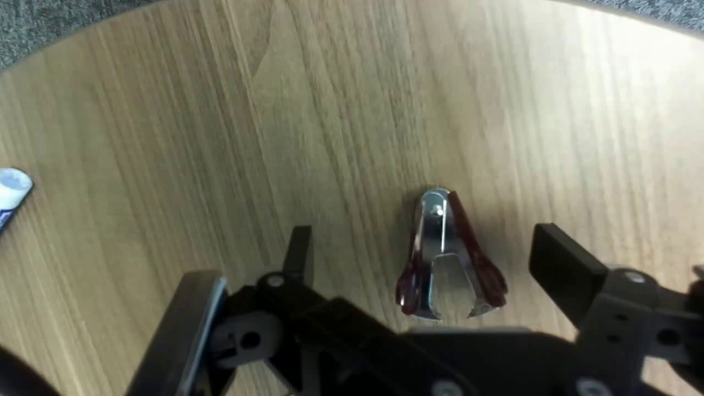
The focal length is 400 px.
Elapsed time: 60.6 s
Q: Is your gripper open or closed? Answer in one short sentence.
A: My gripper is open.
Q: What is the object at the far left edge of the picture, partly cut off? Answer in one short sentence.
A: It is something with a rounded white end and a bluish-purple part, perhaps a marker or a tube.
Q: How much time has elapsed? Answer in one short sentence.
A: 60.6 seconds have elapsed.
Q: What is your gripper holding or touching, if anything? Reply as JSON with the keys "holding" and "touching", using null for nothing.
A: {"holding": null, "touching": null}
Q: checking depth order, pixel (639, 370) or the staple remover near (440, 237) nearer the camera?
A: pixel (639, 370)
